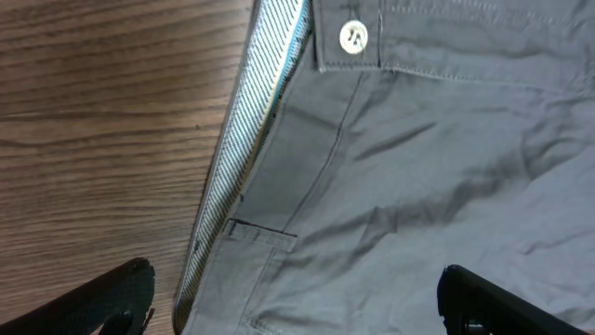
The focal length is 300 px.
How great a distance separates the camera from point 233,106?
0.16 meters

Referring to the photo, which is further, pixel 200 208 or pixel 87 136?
pixel 200 208

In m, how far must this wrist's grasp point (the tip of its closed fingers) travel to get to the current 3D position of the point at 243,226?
0.09

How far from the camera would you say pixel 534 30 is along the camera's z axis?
175 millimetres

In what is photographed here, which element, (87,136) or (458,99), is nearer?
(87,136)

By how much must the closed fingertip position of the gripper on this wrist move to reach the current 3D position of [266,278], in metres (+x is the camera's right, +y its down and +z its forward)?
(-0.019, 0.036, 0.095)

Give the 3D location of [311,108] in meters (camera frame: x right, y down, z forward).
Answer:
(0.007, -0.032, 0.160)

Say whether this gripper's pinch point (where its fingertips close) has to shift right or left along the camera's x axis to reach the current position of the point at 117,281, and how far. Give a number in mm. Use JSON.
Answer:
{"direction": "left", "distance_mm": 45}

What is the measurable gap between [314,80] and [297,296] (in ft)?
0.45

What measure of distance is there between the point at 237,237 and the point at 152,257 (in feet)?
0.18

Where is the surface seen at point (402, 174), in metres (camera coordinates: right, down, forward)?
(0.064, 0.004, 0.187)

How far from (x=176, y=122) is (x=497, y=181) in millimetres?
215

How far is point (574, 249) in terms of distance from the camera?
275mm

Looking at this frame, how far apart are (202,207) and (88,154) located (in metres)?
0.06

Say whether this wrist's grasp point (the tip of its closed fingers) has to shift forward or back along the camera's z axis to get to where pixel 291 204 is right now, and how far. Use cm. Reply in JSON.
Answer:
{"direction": "forward", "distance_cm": 8.2}

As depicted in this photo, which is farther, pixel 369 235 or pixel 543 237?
pixel 543 237

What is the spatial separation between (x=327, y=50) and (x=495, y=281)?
0.25 metres

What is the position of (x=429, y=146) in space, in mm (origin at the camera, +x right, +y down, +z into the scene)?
(81, -14, 186)

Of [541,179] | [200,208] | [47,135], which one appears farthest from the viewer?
[541,179]

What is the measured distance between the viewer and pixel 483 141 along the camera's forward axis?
19.9 cm

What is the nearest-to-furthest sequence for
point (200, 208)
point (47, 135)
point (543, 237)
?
point (47, 135) < point (200, 208) < point (543, 237)

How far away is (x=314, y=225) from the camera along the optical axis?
0.18 metres

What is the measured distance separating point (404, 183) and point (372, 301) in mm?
89

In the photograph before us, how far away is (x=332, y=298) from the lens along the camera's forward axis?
0.667 ft

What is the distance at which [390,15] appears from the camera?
154 millimetres

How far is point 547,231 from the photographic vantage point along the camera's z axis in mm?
252

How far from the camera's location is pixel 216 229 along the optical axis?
185mm
